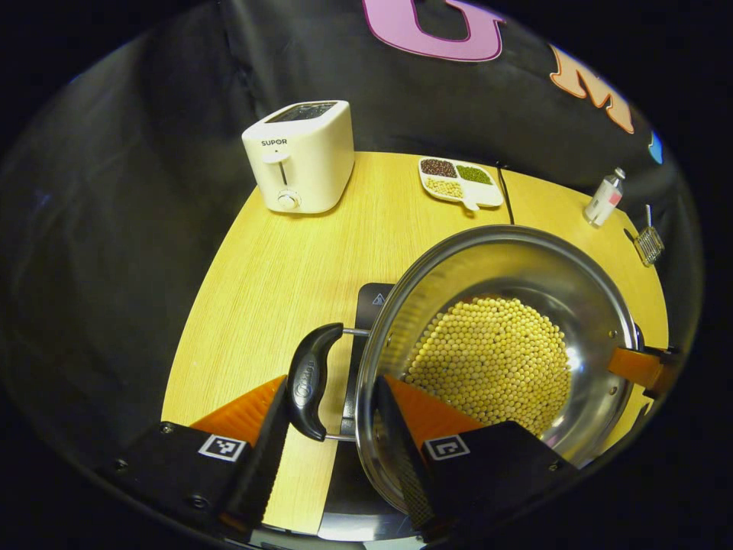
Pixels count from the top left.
The table at (275, 267) — depth?
A. 64.9 centimeters
B. 140.6 centimeters
C. 13.8 centimeters
D. 29.9 centimeters
=> D. 29.9 centimeters
what depth is the steel pot at (496, 344) at
A. 75.6 centimeters
B. 150.4 centimeters
C. 38.0 centimeters
D. 19.1 centimeters
=> D. 19.1 centimeters
Is point (294, 461) less than 10 centimeters from the camera?
A. Yes
B. No
=> B. No
distance camera point (250, 305)
A. 89.7 centimeters
B. 26.6 centimeters
C. 164.7 centimeters
D. 48.8 centimeters
=> B. 26.6 centimeters
How much more depth does point (518, 417) have than point (244, 410)?
A. 1.2 centimeters
B. 2.7 centimeters
C. 13.0 centimeters
D. 5.9 centimeters
=> D. 5.9 centimeters
For point (405, 182) and point (510, 389), which is farther from the camera?
A. point (405, 182)
B. point (510, 389)
=> A. point (405, 182)
how far apart the black induction cooktop at (374, 298) and the table at (275, 267)
A. 22.4 centimeters
B. 15.0 centimeters
C. 33.6 centimeters
=> B. 15.0 centimeters
